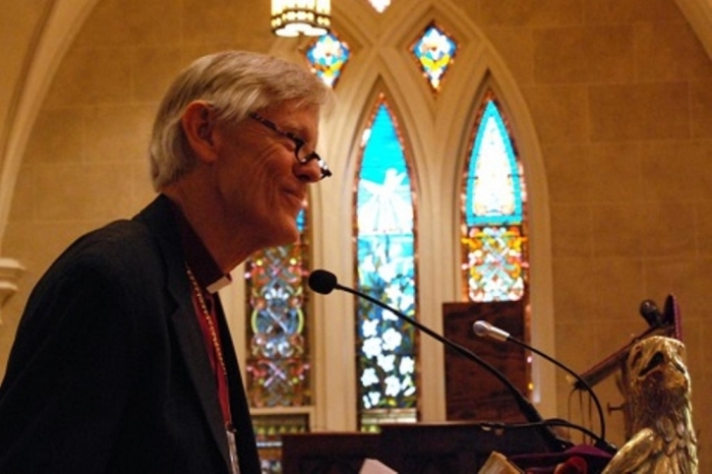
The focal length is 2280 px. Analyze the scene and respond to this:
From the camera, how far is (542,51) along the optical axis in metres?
14.0

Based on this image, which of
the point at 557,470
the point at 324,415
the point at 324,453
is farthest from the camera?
the point at 324,415

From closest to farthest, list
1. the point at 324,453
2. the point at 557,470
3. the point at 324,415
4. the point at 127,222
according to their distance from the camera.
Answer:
the point at 127,222 < the point at 557,470 < the point at 324,453 < the point at 324,415

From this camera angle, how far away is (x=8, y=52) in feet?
45.7

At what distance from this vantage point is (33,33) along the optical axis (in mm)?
13914

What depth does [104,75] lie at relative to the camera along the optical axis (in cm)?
1454

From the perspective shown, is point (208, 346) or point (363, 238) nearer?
point (208, 346)

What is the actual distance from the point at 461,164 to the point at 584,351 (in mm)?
1520

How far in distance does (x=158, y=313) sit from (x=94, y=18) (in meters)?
11.8

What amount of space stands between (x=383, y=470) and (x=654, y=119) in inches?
404

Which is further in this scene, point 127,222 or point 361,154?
point 361,154

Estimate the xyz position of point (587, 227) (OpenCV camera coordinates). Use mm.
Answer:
(1400, -58, 13775)

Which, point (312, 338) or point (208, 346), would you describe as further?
point (312, 338)

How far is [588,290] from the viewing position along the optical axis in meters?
13.7

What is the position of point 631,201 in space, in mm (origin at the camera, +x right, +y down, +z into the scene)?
(1665, -212, 13775)

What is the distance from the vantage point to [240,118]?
332 cm

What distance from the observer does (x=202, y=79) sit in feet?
11.0

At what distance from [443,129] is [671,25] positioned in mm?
1552

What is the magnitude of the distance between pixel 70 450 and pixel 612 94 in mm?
11350

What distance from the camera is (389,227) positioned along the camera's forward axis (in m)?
14.4

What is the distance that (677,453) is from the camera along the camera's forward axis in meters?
4.03

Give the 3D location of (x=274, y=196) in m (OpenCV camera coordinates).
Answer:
(-0.12, -0.06, 3.35)

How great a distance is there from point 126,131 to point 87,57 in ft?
1.81
